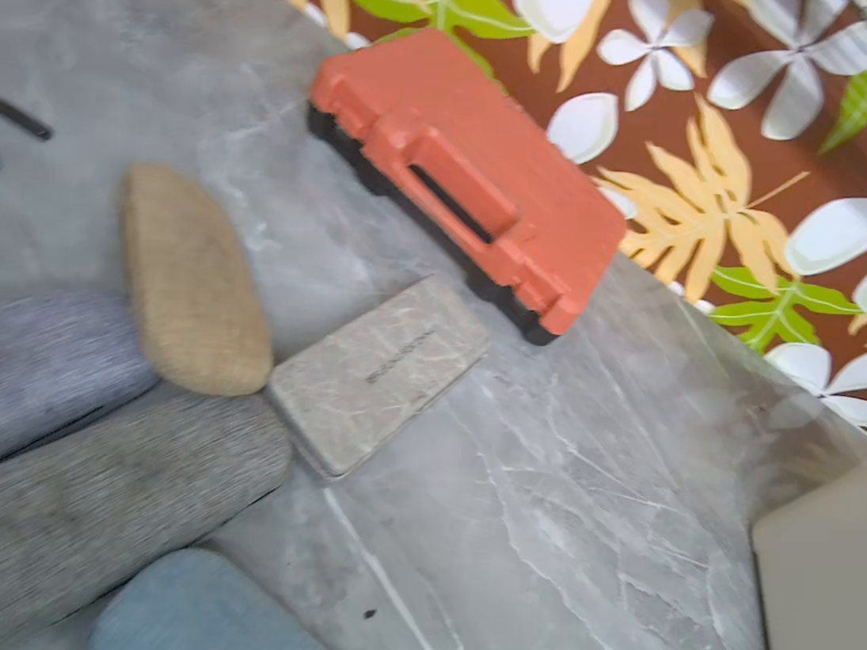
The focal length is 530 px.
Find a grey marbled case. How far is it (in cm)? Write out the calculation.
Position in the image: (366, 378)
Endpoints: (340, 327), (415, 415)
Size in the image = sqrt((415 - 340)**2 + (415 - 327)**2) = 116 px
Real size ~ 6.6 cm
Depth = focal length * real size / size in the image = 530 * 6.6 / 116 = 30.2 cm
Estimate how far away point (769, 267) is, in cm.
64.4
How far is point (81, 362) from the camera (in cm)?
23.4
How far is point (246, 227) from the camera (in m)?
0.358
